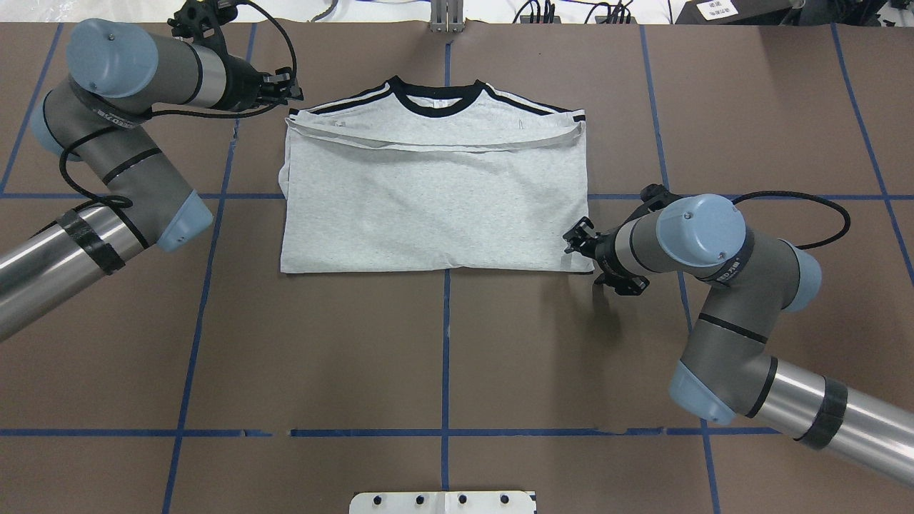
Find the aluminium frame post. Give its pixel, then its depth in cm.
(447, 16), 99.2 cm
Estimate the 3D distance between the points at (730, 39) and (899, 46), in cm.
34.3
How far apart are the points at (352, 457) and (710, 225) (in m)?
0.58
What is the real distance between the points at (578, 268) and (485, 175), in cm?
23.5
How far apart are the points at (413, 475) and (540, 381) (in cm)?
23.8
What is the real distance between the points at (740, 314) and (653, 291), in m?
0.29
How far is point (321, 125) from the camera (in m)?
0.91
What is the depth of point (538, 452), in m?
0.75
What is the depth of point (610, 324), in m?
0.82
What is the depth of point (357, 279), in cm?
84.4
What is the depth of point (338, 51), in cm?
101.9
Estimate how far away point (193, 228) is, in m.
0.61
